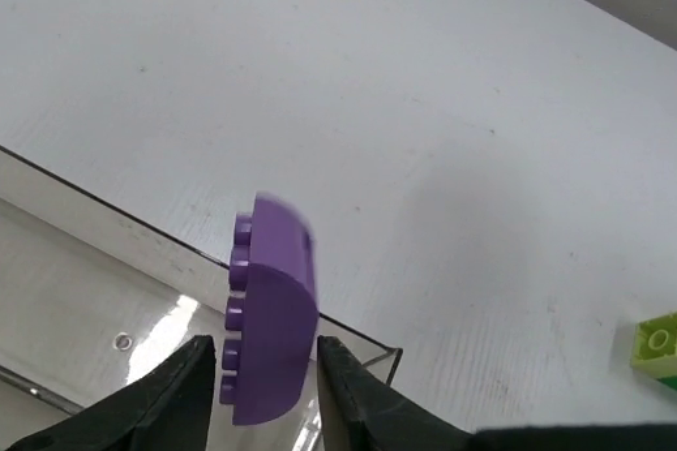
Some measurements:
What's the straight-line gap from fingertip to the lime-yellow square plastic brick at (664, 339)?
28.3 cm.
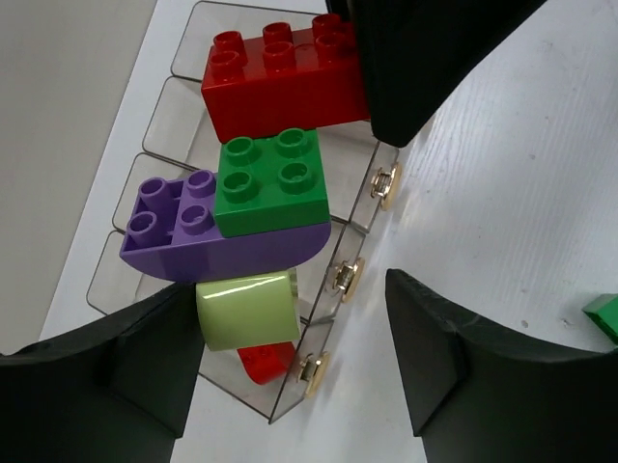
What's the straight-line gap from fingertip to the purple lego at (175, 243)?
5.5 cm.
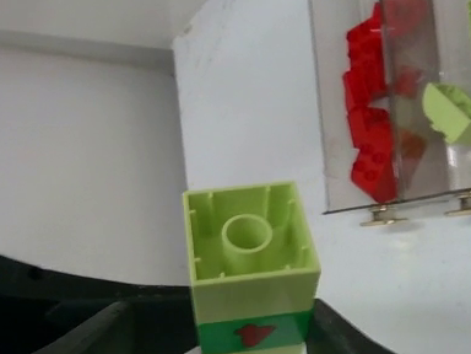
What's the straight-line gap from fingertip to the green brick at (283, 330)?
2.2 cm.
